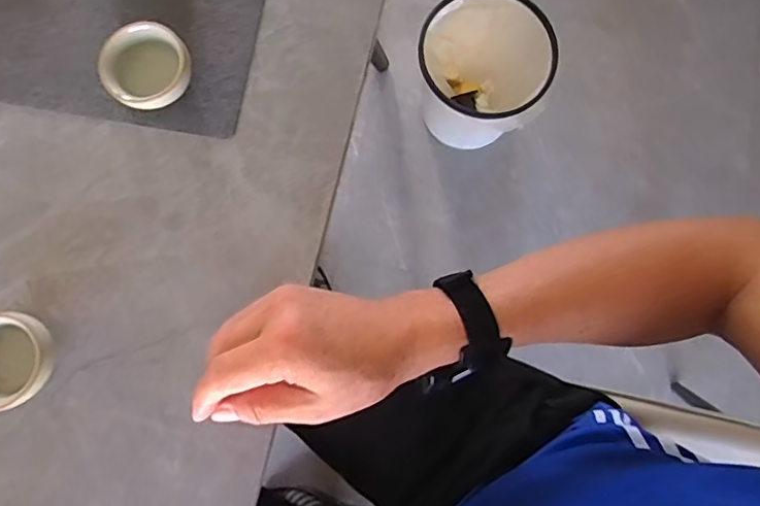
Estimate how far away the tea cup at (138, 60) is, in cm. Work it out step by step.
Opposite edges: (97, 66), (192, 66)
True span ≈ 6.9 cm
Apparent span = 192 − 97 = 95 px
Focal length ≈ 590 px
Distance from the camera = focal length × true span / apparent span = 590 × 6.9 / 95 = 42.9 cm
